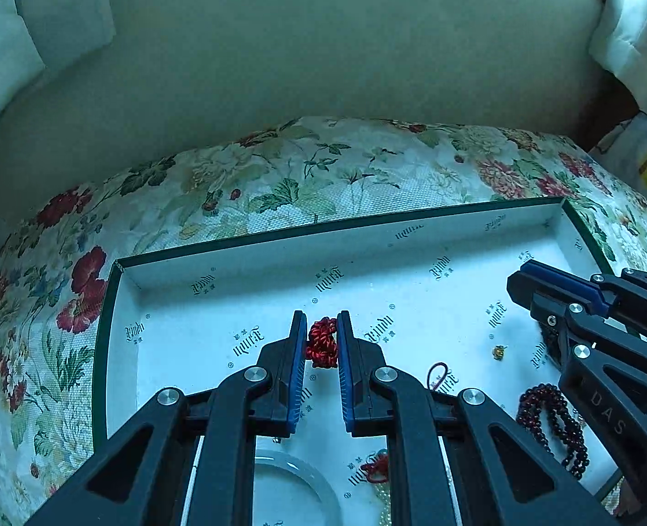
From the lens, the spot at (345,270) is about 16.9 cm away.
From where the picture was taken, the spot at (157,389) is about 12.8 cm away.
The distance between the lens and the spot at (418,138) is 26.8 cm.
